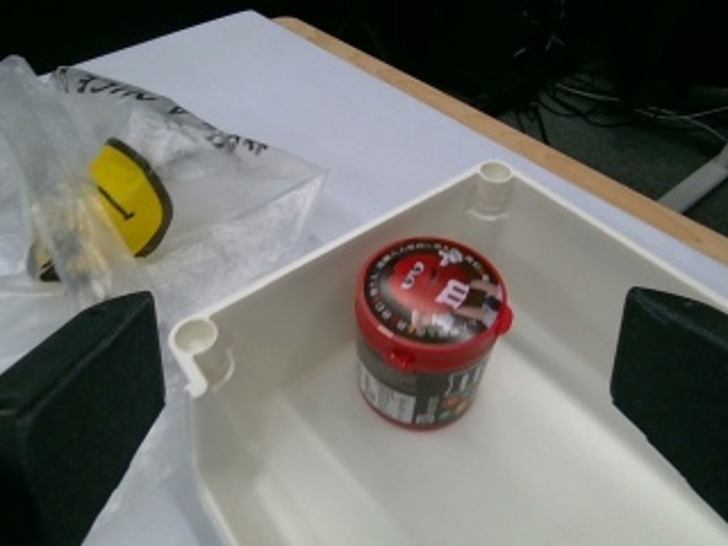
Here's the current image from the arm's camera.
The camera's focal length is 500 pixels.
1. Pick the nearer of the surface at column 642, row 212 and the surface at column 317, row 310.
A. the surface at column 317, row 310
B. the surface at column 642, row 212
A. the surface at column 317, row 310
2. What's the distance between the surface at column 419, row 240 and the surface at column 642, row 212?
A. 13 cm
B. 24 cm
B. 24 cm
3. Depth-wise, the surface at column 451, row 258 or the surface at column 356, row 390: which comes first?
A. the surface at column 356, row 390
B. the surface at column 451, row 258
B. the surface at column 451, row 258
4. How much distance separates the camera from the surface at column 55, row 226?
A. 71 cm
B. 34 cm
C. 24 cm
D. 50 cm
C. 24 cm
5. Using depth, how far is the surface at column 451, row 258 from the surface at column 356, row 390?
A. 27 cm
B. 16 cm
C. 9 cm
C. 9 cm
